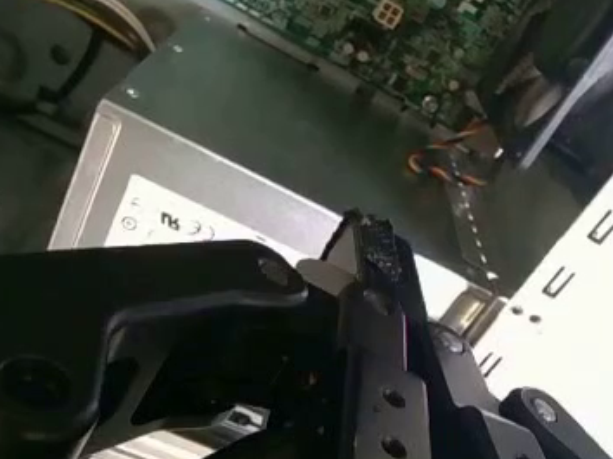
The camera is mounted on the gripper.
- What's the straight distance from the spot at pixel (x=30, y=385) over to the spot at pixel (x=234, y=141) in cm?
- 16.4 cm
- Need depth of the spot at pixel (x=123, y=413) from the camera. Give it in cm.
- 9.1 cm
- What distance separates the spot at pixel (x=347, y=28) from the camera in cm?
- 33.3 cm
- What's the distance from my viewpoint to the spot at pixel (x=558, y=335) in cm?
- 41.9 cm
